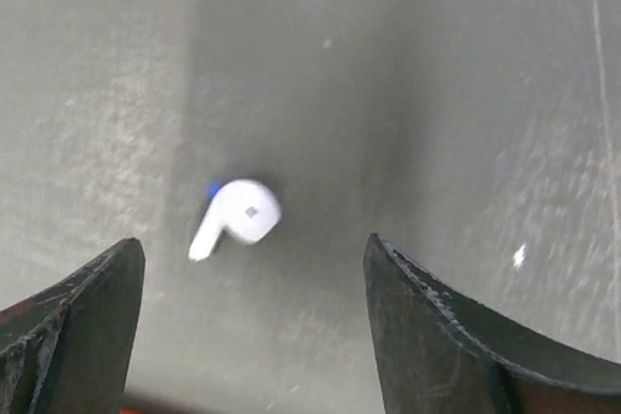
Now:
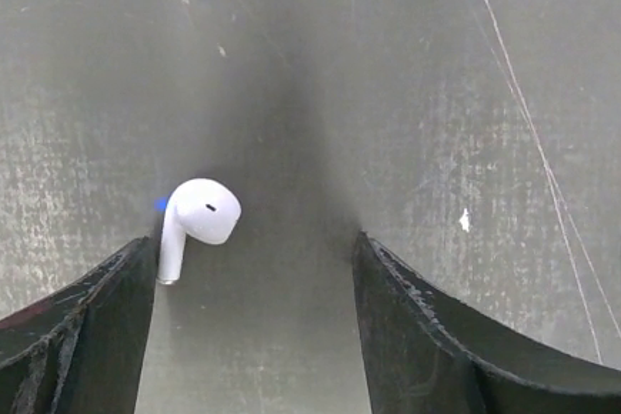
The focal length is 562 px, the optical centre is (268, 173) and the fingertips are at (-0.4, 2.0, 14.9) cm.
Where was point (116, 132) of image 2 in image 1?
[214, 95]
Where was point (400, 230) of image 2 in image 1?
[454, 249]
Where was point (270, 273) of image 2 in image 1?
[322, 253]
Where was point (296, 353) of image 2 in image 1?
[328, 333]
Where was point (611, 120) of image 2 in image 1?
out of view
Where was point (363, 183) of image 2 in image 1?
[429, 196]
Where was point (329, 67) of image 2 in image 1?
[423, 82]
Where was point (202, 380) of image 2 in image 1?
[236, 334]
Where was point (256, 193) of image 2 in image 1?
[325, 182]
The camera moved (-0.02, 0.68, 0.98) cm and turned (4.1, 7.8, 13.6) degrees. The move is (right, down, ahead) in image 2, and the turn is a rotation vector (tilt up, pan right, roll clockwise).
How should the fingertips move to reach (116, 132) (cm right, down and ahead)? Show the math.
In image 1: (214, 95)
Lens distortion: small
With the camera's turn undone = (214, 95) rotated by (-4.1, -7.8, -13.6) degrees = (124, 158)
Shift in y = 158 − 132 = 26 px
Pixels from centre = 158 − 173 = -15 px
Depth = (focal length × move down − pixels from centre × move ahead) ÷ shift = (562 × 0.68 − (-15) × 0.98) ÷ 26 = (382.16 − (-14.7)) ÷ 26 = 396.86 ÷ 26 = 15.3 cm
Right of the camera = (x − centre x) × depth ÷ focal length = (116 − 268) × 15.3 ÷ 562 = -4.1 cm
Down from the camera = (y − centre y) × depth ÷ focal length = (132 − 173) × 15.3 ÷ 562 = -1.1 cm
Offset = (right, down, depth) − fingertips = (-4.1, -1.1, 15.3) − (-0.4, 2.0, 14.9) = (-3.7, -3.1, 0.4) cm
If I closed now, would that point be between the fingertips? no
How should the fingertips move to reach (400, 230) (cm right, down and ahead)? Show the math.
In image 1: (454, 249)
Lens distortion: small
With the camera's turn undone = (454, 249) rotated by (-4.1, -7.8, -13.6) degrees = (391, 251)
Shift in y = 251 − 230 = 21 px
Pixels from centre = 251 − 173 = 78 px
Depth = (focal length × move down − pixels from centre × move ahead) ÷ shift = (562 × 0.68 − 78 × 0.98) ÷ 21 = (382.16 − 76.44) ÷ 21 = 305.72 ÷ 21 = 14.6 cm
Right of the camera = (x − centre x) × depth ÷ focal length = (400 − 268) × 14.6 ÷ 562 = 3.4 cm
Down from the camera = (y − centre y) × depth ÷ focal length = (230 − 173) × 14.6 ÷ 562 = 1.5 cm
Offset = (right, down, depth) − fingertips = (3.4, 1.5, 14.6) − (-0.4, 2.0, 14.9) = (3.8, -0.5, -0.3) cm
If I closed now, would that point be between the fingertips? maybe
